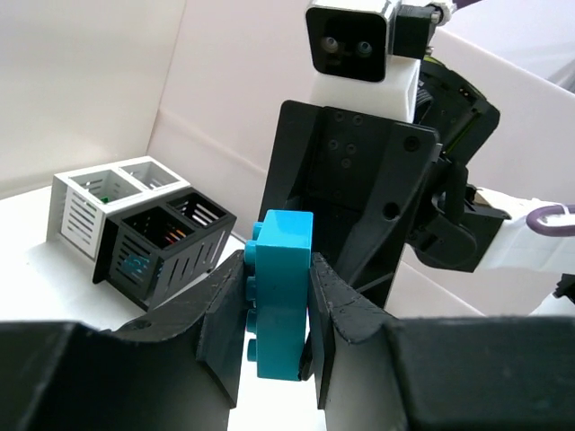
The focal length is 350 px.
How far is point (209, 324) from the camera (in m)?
0.08
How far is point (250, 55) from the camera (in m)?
0.73
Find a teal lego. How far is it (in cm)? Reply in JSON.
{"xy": [278, 251], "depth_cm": 12.1}
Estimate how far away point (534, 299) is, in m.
0.69
